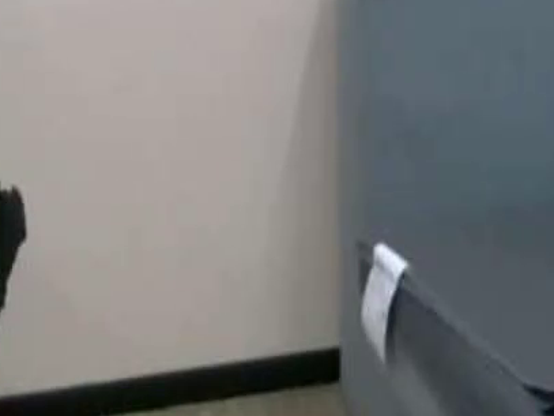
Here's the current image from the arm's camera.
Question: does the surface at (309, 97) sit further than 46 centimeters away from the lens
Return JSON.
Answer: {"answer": true}

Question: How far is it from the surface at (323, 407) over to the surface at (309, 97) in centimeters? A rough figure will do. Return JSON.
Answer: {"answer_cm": 39}

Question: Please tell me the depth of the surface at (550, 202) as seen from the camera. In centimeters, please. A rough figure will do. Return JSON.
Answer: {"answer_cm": 97}

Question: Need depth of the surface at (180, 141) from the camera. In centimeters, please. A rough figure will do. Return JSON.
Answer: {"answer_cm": 106}

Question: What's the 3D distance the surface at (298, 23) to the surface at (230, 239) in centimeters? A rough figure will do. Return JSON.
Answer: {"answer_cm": 29}

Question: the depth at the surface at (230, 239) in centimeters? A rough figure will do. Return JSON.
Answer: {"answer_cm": 111}

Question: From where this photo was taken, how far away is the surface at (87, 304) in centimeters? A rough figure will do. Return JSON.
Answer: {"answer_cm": 107}

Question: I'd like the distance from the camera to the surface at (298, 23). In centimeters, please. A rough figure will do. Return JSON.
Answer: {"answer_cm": 106}

